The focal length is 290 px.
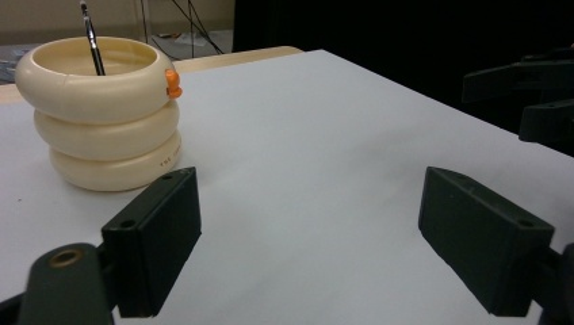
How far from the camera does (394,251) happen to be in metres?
0.24

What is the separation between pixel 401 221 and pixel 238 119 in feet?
0.71

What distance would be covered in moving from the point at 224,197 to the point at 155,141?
73mm

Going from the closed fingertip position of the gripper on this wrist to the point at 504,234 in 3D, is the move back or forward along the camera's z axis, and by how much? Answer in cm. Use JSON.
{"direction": "back", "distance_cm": 4.6}

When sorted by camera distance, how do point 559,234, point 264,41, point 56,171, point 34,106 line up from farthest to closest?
point 264,41 > point 559,234 > point 56,171 > point 34,106

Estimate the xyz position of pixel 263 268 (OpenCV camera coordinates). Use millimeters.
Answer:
(-17, 75, 208)

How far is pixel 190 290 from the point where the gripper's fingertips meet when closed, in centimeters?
12.7

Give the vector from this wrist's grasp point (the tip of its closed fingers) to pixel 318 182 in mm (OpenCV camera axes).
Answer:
(22, 12, 181)

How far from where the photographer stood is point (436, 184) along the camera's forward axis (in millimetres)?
90

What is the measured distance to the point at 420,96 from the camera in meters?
0.51

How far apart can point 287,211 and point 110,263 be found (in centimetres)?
19.7

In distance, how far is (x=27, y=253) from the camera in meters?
0.19

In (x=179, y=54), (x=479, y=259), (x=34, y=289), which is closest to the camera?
(x=34, y=289)

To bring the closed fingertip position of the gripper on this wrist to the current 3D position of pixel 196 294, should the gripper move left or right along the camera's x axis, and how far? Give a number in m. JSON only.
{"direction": "left", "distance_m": 0.067}

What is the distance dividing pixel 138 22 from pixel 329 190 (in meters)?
1.55

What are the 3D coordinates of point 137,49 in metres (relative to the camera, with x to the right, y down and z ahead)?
(-0.129, -0.098, 0.252)

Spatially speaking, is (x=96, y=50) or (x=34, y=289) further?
(x=96, y=50)

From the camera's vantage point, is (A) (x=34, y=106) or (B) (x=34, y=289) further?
(A) (x=34, y=106)

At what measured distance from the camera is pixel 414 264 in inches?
9.19

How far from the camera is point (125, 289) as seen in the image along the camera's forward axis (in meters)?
0.07

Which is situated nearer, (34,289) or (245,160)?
(34,289)

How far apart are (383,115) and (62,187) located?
1.282 feet

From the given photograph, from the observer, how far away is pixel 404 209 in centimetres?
28.3

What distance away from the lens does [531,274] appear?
2.61 inches

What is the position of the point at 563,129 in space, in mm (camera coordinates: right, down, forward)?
(164, -20, 173)

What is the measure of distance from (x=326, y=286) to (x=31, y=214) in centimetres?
21.9

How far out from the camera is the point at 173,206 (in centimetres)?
7.8
